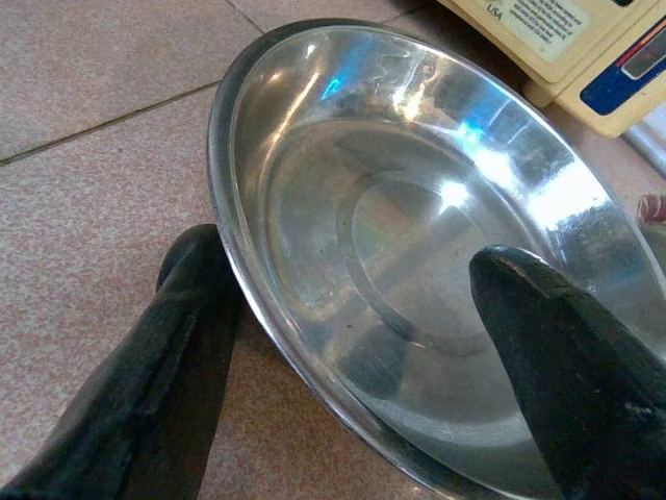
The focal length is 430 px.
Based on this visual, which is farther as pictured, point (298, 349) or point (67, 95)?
point (67, 95)

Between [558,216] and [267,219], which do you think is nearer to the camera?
[267,219]

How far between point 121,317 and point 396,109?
0.13 meters

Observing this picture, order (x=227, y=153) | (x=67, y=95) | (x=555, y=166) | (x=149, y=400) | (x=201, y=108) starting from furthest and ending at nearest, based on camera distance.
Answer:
(x=555, y=166), (x=201, y=108), (x=67, y=95), (x=227, y=153), (x=149, y=400)

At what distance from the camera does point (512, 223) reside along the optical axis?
17.7 centimetres

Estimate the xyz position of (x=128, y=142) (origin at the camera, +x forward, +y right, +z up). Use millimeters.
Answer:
(122, -60, 32)

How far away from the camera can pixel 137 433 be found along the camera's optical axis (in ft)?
0.18

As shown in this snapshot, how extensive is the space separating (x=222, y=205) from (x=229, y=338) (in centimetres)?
2.6

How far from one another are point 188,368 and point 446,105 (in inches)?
5.95

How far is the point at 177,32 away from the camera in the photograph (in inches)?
5.99

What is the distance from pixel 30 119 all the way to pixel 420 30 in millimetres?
201

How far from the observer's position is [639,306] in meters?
0.15

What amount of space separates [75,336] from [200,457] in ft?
0.14

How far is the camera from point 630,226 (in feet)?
0.54

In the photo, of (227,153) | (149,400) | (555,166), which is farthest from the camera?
(555,166)

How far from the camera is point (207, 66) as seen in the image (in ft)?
0.50

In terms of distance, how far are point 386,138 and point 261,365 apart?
0.10 m

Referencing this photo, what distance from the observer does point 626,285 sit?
159 millimetres

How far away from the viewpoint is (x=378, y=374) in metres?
0.12

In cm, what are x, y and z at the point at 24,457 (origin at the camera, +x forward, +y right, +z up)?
(8.0, -5.9, -3.9)

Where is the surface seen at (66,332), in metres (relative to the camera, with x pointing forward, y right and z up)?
(0.092, -0.059, -0.018)

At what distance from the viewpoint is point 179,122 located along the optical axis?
5.25 inches

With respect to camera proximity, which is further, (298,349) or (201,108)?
(201,108)
